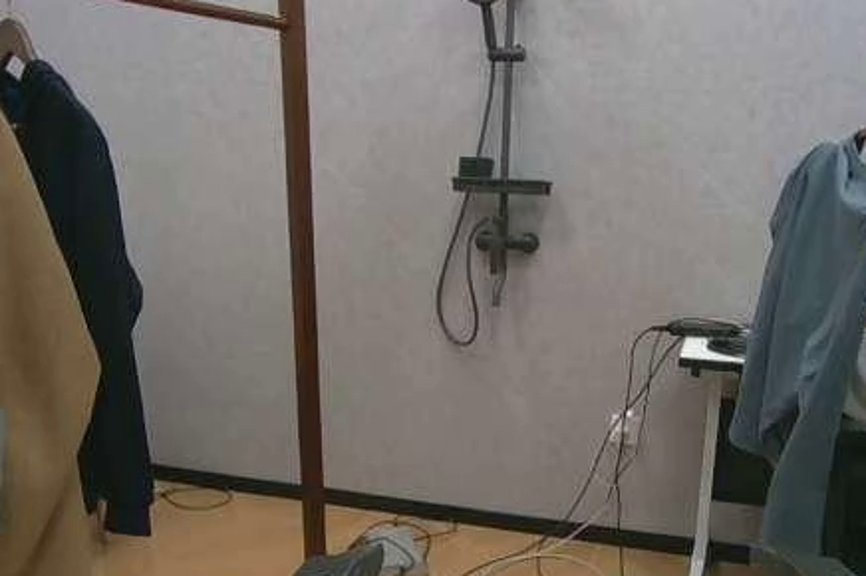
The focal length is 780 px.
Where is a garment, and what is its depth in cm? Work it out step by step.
Location: (60, 138)
Endpoints: (34, 62), (147, 534)
Apparent size = √((147 - 34)² + (534 - 62)²) = 485 px
Real size ≈ 71.4 cm
Distance from the camera = focal length · real size / apparent size = 780 · 71.4 / 485 = 114.8 cm
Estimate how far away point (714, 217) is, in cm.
223.0
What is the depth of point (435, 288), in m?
2.48
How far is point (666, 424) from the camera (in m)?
2.39
